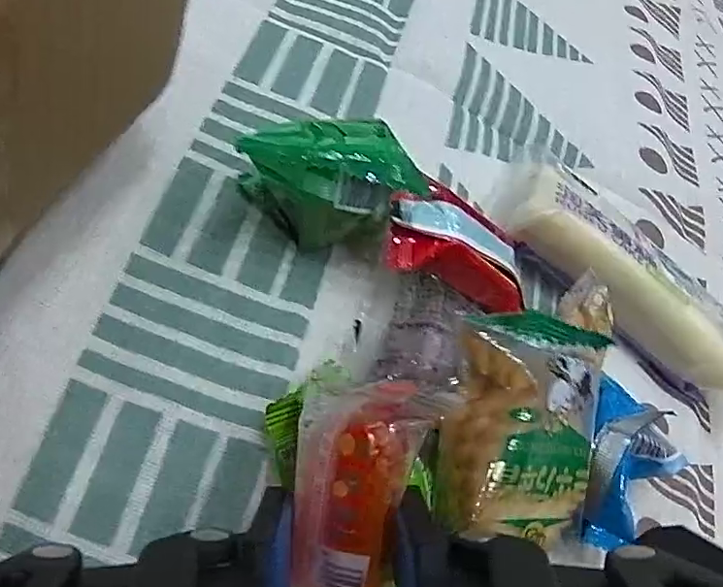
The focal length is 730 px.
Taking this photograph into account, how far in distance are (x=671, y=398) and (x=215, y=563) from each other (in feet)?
0.683

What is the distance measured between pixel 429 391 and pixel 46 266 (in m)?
0.104

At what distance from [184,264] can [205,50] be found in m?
0.091

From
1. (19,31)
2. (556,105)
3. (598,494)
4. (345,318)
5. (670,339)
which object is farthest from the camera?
(556,105)

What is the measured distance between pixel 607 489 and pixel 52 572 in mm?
150

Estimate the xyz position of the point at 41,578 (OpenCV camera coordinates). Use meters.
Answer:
(-0.041, 0.036, 0.082)

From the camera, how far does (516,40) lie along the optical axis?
326 mm

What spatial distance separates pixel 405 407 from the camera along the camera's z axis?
0.142 metres

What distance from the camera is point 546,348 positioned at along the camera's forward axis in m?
0.172

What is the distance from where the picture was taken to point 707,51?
0.415 m

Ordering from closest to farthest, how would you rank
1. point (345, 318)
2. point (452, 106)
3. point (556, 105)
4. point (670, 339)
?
1. point (345, 318)
2. point (670, 339)
3. point (452, 106)
4. point (556, 105)

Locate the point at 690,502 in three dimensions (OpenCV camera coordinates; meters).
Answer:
(0.118, 0.073, 0.231)

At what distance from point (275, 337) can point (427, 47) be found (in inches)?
6.26

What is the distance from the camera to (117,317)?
0.588ft

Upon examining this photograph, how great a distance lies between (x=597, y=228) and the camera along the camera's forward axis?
0.237m

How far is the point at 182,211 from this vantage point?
0.203 metres

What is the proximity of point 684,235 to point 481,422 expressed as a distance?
0.204 meters

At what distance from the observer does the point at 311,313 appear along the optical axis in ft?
0.664

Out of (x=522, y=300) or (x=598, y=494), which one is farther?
(x=522, y=300)

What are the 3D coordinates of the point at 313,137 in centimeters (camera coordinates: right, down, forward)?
(-1.3, -4.2, 19.0)

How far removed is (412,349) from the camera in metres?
0.159

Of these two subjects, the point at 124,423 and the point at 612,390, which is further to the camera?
the point at 612,390

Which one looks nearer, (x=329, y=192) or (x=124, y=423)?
(x=124, y=423)
